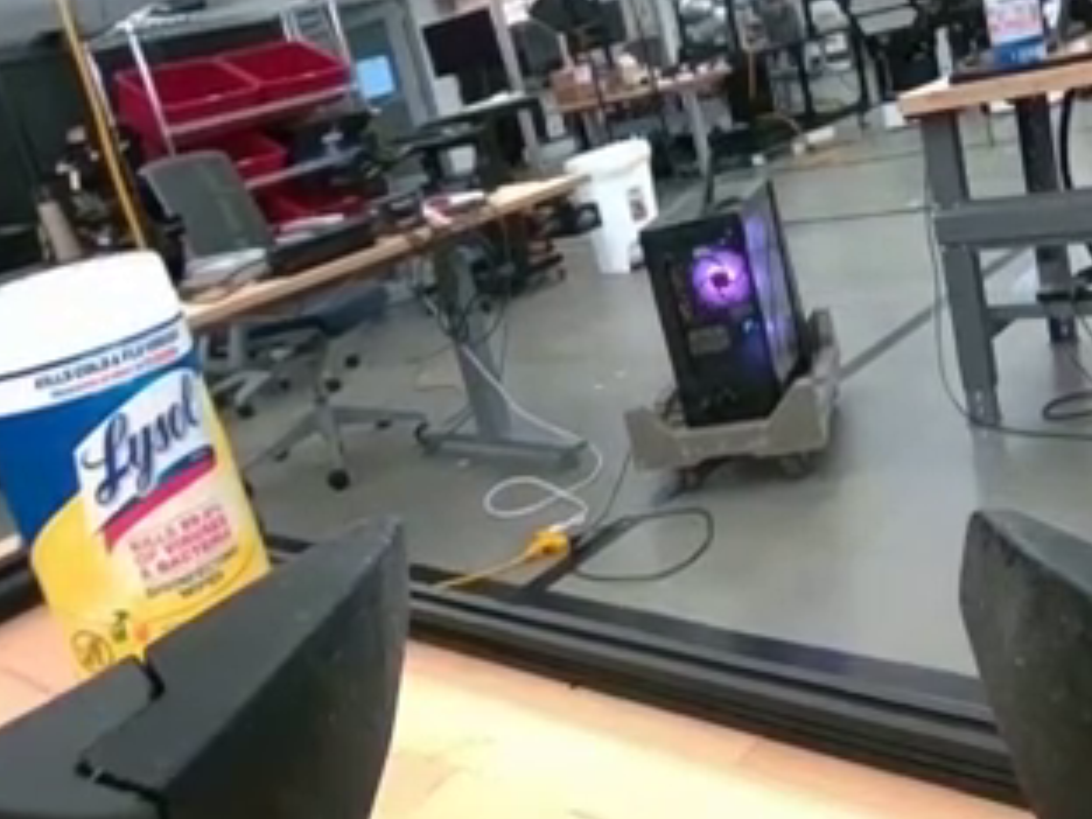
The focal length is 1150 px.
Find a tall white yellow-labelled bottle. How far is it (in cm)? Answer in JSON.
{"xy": [71, 351], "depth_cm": 50.3}
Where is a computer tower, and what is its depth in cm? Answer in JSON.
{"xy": [719, 264], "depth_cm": 250.7}
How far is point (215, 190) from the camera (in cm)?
346.4
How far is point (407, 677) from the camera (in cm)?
52.4
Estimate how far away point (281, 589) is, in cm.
8.5
